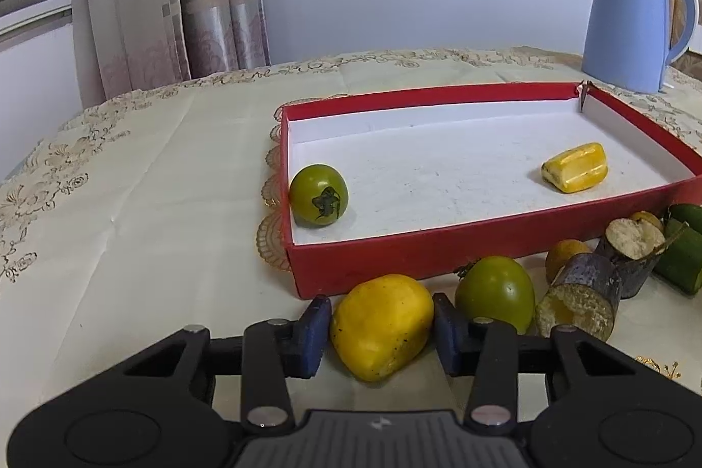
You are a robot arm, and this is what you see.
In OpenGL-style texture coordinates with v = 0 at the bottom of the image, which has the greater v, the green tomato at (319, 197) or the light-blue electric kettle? the light-blue electric kettle
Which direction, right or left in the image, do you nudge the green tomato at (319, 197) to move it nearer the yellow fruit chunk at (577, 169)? right
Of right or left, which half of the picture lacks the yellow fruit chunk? left
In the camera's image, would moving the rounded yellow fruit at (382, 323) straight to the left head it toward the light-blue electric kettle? no
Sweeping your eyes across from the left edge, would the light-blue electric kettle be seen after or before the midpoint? after
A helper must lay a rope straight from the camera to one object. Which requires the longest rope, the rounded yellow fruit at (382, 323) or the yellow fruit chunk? the yellow fruit chunk
